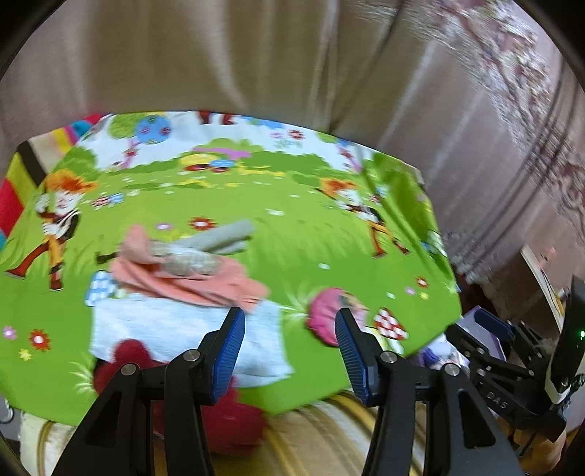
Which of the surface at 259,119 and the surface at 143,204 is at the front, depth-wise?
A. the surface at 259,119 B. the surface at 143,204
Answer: B
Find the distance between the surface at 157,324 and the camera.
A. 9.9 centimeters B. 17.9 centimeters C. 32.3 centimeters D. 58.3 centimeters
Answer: B
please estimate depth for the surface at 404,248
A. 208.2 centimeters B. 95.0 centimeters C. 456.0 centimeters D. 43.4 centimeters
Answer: D
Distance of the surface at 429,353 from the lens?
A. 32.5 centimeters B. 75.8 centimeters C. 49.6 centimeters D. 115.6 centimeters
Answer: A
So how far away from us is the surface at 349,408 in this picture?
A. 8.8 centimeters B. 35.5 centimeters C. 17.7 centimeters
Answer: C
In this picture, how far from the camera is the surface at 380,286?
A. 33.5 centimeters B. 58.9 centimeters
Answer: A
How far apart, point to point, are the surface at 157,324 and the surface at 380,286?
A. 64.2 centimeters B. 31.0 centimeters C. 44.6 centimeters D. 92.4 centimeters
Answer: B
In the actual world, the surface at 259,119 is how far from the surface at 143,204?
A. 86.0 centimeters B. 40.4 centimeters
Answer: B
